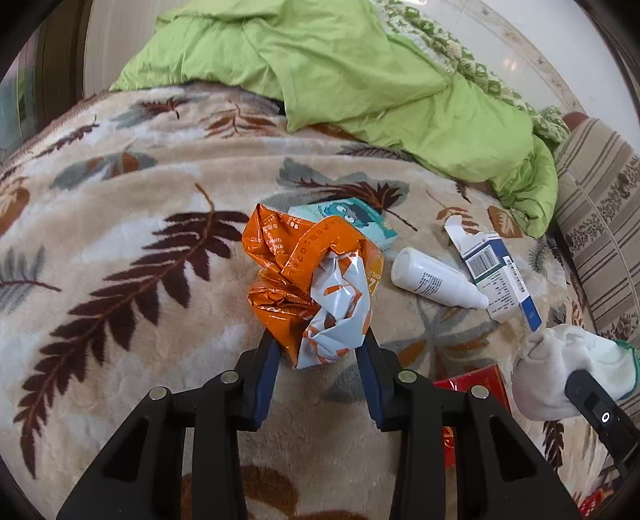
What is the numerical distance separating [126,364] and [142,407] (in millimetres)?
50

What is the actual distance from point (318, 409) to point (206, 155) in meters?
0.233

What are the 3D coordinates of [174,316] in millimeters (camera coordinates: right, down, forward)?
(-76, 26, 112)

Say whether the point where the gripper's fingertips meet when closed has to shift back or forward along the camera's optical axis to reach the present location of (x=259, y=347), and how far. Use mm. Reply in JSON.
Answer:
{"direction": "back", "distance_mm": 36}

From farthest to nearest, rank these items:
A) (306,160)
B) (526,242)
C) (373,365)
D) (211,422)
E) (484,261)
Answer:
1. (526,242)
2. (306,160)
3. (484,261)
4. (373,365)
5. (211,422)

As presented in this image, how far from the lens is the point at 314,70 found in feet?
0.910

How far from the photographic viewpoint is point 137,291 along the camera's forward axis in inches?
4.34

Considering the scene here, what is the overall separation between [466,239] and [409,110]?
0.972ft

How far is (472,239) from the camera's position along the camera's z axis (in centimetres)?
20.8

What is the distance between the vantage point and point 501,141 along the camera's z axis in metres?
0.358

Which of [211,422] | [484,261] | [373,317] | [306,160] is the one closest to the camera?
[211,422]

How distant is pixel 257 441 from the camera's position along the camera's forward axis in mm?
89

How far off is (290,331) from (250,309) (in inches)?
1.64

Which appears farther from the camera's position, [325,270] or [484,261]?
[484,261]

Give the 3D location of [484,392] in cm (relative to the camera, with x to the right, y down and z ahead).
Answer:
(5.6, 4.2, 6.1)

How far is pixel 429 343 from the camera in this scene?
0.155 meters

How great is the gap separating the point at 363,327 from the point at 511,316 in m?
0.181

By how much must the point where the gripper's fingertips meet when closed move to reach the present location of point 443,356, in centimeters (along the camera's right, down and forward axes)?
(8.9, 2.9, 2.0)

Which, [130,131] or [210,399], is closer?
[210,399]

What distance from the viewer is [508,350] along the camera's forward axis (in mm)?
169

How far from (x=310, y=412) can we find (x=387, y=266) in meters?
0.124

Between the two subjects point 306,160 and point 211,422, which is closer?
point 211,422

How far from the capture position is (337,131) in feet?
1.153

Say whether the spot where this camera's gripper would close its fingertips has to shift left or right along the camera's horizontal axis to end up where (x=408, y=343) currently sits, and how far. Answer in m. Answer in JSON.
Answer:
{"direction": "right", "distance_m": 0.059}

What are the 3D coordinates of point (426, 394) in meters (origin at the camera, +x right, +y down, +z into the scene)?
(0.034, 0.041, 0.066)

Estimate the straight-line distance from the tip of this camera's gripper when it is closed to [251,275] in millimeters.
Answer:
52

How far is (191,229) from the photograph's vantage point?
14.9 centimetres
